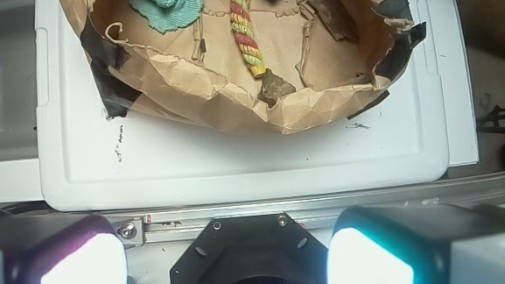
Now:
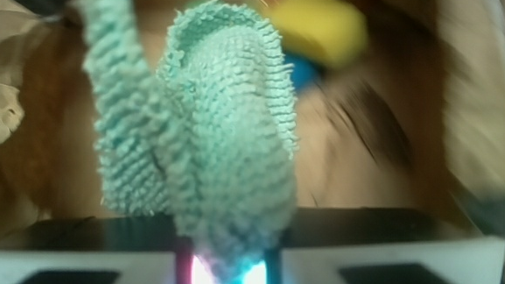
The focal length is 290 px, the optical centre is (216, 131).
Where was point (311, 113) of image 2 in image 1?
[290, 12]
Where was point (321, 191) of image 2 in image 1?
[300, 61]
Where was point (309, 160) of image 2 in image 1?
[290, 41]
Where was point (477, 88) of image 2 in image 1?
out of view
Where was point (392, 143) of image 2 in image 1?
[345, 24]
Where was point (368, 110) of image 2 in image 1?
[326, 3]
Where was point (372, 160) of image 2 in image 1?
[333, 37]
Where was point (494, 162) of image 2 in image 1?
out of view
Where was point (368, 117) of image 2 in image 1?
[327, 7]
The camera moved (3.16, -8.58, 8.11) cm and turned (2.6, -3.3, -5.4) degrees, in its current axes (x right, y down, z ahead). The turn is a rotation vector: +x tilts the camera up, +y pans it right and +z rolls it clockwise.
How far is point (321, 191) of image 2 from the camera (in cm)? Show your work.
Match in image 1: (300, 61)
Lens distortion: small
Corrected for the turn = (300, 61) rotated by (-2.6, 3.3, 5.4) degrees = (323, 83)
Shift in y = 83 - 191 = -108 px
Pixels from centre = 83 - 131 = -48 px
Depth = (focal length × move down - pixels from centre × move ahead) / shift = (290 × (-8.58) - (-48) × 8.11) / (-108) = (-2488.2 - (-389.28)) / (-108) = -2098.92 / (-108) = 19.4 cm
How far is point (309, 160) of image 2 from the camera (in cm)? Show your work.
Match in image 1: (290, 41)
Lens distortion: small
Corrected for the turn = (290, 41) rotated by (-2.6, 3.3, 5.4) degrees = (315, 62)
Shift in y = 62 - 160 = -98 px
Pixels from centre = 62 - 131 = -69 px
Depth = (focal length × move down - pixels from centre × move ahead) / shift = (290 × (-8.58) - (-69) × 8.11) / (-98) = (-2488.2 - (-559.59)) / (-98) = -1928.61 / (-98) = 19.7 cm
